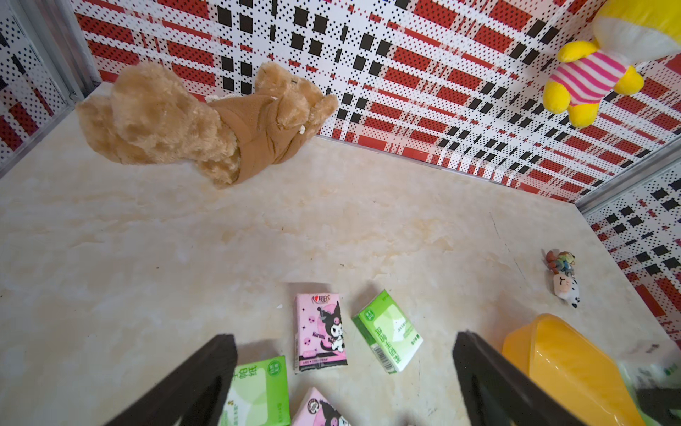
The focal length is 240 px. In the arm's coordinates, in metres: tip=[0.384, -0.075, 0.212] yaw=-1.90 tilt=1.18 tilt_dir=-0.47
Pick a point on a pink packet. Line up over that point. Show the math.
Pink packet: at (320, 332)
Spot straight below the gripper: (284, 387)
Gap right in the picture ≈ 0.032 m
Gap up in the picture ≈ 0.047 m
Picture right, in the arm's axes = (cos(yaw), sin(yaw)) = (cos(-1.90), sin(-1.90)) = (-0.323, -0.946)
Picture up, in the arm's axes = (-sin(yaw), cos(yaw)) = (0.946, -0.323)
Move = gap right × picture right + gap up × picture up = 0.032 × (-0.323, -0.946) + 0.047 × (0.946, -0.323) = (0.034, -0.045) m
Goal = tip + move = (0.384, -0.075) + (0.034, -0.045) = (0.418, -0.120) m
Length of the move = √(0.034² + (-0.045)²) = 0.056 m
Lined up to begin with (within 0.02 m)? 0.056 ≥ 0.02, so no
